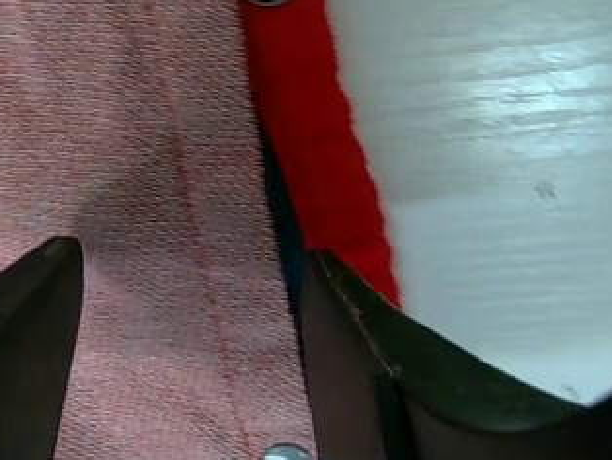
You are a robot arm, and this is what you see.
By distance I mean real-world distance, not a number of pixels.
From the point at (x=466, y=12) to the point at (x=110, y=297) it is 9 centimeters.
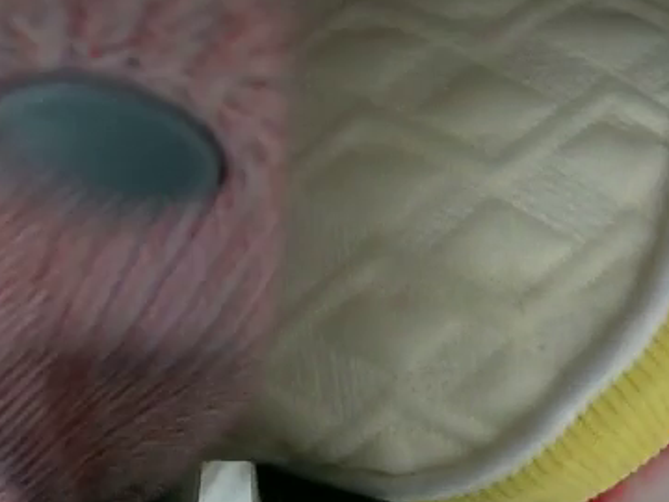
From the point at (x=621, y=283) to the point at (x=578, y=196) it is 1 centimeter.
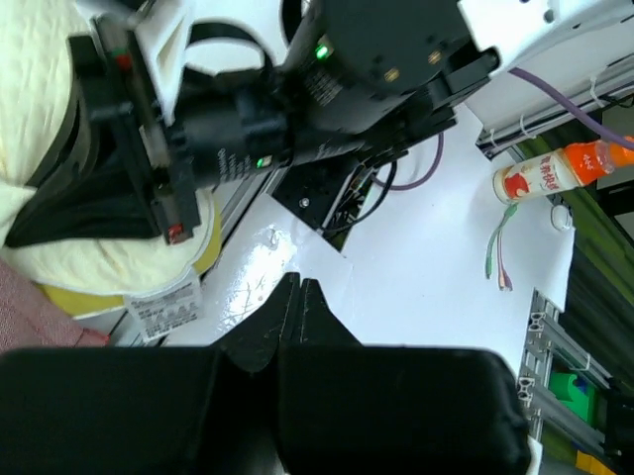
From the point at (x=138, y=293) to the point at (x=246, y=230) it is 18 centimeters.
